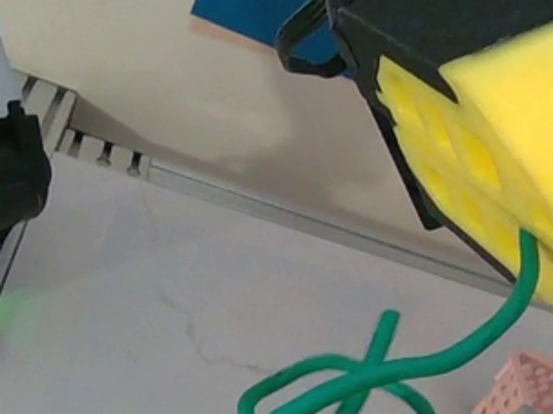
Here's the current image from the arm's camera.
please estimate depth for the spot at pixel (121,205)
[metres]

0.650

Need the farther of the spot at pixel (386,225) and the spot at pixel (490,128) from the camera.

spot at pixel (386,225)

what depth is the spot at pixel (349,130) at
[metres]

0.789

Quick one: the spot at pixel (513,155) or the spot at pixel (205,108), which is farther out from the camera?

spot at pixel (205,108)

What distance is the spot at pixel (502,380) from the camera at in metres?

0.577

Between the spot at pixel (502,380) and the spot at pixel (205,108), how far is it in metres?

0.409

